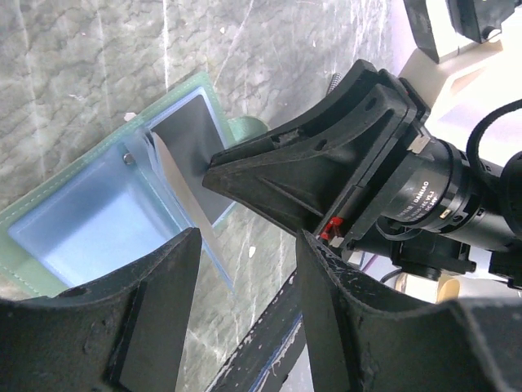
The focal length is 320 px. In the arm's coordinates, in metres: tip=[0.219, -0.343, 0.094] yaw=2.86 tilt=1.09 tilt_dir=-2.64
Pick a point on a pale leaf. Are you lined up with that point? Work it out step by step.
Pale leaf: at (183, 196)
Going straight down, the gripper lands at: (153, 213)
Error right in the picture: about 0.023 m
Error up in the picture: about 0.008 m
Picture right, in the arm's axes = (cos(yaw), sin(yaw)) = (cos(2.86), sin(2.86)) = (-0.961, 0.278)
Picture up, in the arm's axes = (-sin(yaw), cos(yaw)) = (-0.278, -0.961)
Move = error right * picture right + error up * picture up = 0.023 * (-0.961, 0.278) + 0.008 * (-0.278, -0.961) = (-0.024, -0.001) m
New position = tip + move = (0.219, -0.343) + (-0.024, -0.001) = (0.195, -0.344) m
Distance to move = sqrt((-0.024)^2 + (-0.001)^2) = 0.024 m
Lined up (within 0.02 m)? 0.024 >= 0.02, so no
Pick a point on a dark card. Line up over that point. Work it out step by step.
Dark card: at (188, 131)
Going straight down, the gripper lands at: (153, 213)
Error right in the picture: about 0.027 m
Error up in the picture: about 0.051 m
Picture right, in the arm's axes = (cos(yaw), sin(yaw)) = (cos(2.86), sin(2.86)) = (-0.961, 0.278)
Picture up, in the arm's axes = (-sin(yaw), cos(yaw)) = (-0.278, -0.961)
Move = error right * picture right + error up * picture up = 0.027 * (-0.961, 0.278) + 0.051 * (-0.278, -0.961) = (-0.040, -0.042) m
New position = tip + move = (0.219, -0.343) + (-0.040, -0.042) = (0.179, -0.385) m
Distance to move = sqrt((-0.040)^2 + (-0.042)^2) = 0.058 m
Lined up to begin with (within 0.02 m)? 0.058 >= 0.02, so no
